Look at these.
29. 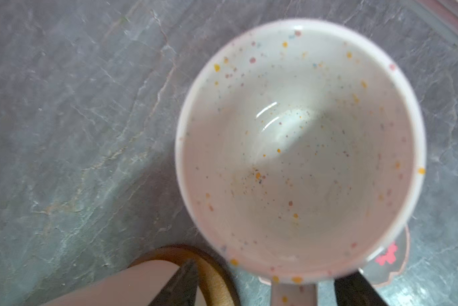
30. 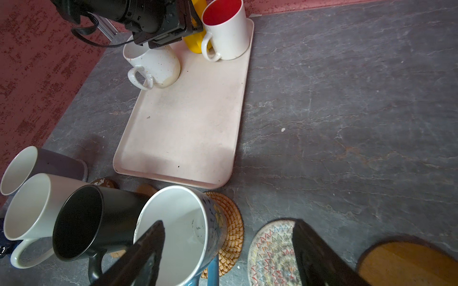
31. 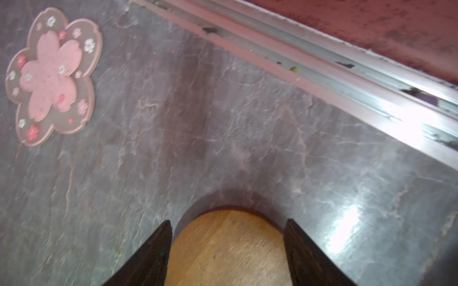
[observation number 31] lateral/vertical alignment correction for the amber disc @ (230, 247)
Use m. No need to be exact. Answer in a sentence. In its own frame, the gripper should go toward the amber disc @ (230, 247) by 0.00 meters right and 0.03 meters down.
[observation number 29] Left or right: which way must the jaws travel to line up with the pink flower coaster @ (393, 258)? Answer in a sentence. To grasp the pink flower coaster @ (393, 258), the jaws have to slide right.
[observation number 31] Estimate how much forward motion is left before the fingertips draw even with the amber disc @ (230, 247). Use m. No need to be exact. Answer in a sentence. The forward offset of the amber disc @ (230, 247) from the gripper's fingertips along the tool axis is 0.01 meters.
